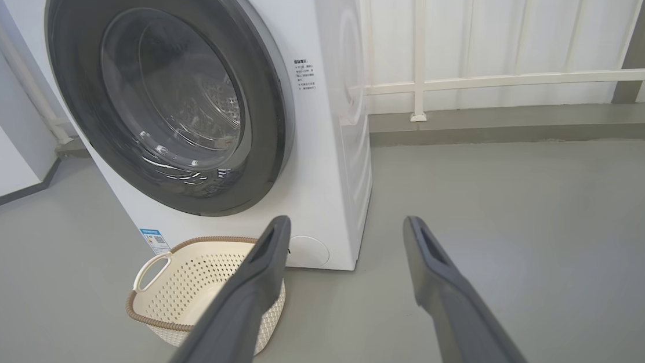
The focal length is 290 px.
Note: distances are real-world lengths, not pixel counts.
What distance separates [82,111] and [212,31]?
33.4cm

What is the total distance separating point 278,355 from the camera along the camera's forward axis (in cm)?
53.0

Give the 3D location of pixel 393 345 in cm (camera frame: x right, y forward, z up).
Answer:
(12.6, 50.5, -29.2)

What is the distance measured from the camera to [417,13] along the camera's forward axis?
39.75 inches

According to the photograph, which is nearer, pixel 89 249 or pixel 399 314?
pixel 399 314

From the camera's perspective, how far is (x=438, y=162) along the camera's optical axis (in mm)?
1041

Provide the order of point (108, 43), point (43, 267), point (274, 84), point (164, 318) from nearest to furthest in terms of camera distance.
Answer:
point (274, 84)
point (108, 43)
point (164, 318)
point (43, 267)

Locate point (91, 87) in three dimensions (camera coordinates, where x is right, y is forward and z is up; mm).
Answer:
(-428, 534, 175)

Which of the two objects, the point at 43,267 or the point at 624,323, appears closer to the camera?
the point at 624,323

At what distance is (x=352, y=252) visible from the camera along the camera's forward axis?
2.023 feet

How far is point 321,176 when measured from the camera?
524mm

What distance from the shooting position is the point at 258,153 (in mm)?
485

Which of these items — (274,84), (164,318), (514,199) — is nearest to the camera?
(274,84)

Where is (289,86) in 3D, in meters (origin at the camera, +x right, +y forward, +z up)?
(-0.052, 0.448, 0.148)

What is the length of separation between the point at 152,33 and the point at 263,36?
0.256 meters

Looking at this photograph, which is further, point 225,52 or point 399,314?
point 399,314

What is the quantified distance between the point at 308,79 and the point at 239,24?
4.66 inches

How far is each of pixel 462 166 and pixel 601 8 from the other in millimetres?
726

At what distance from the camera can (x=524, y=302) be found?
527 mm

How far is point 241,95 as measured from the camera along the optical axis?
452 millimetres

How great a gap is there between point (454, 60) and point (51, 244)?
5.335 ft

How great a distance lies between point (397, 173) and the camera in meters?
1.026

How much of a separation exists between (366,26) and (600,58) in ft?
2.869
